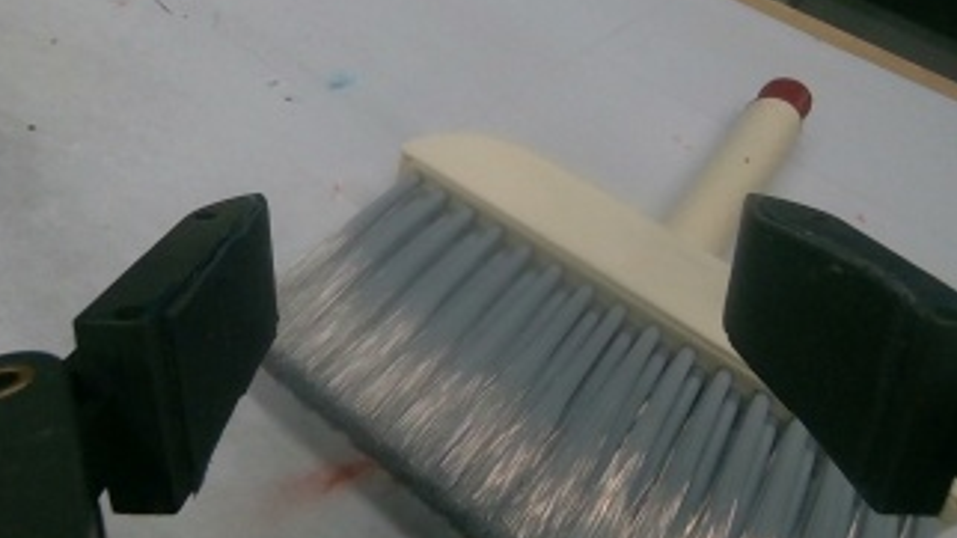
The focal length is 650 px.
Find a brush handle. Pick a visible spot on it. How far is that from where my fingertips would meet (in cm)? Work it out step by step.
Where the fingertips would meet: at (501, 263), depth: about 11.2 cm
Brush handle: at (747, 161), depth: about 22.6 cm
Ahead = object depth - fingertip depth = 22.6 - 11.2 = 11.4 cm
Right of the fingertips: about 9.6 cm
Down from the fingertips: about -2.7 cm
Distance = sqrt(ahead^2 + right^2 + down^2) = sqrt(11.4^2 + 9.6^2 + (-2.7)^2) = 15.1 cm
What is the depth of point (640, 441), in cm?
14.0
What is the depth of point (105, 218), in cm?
17.3
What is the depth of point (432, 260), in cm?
16.8
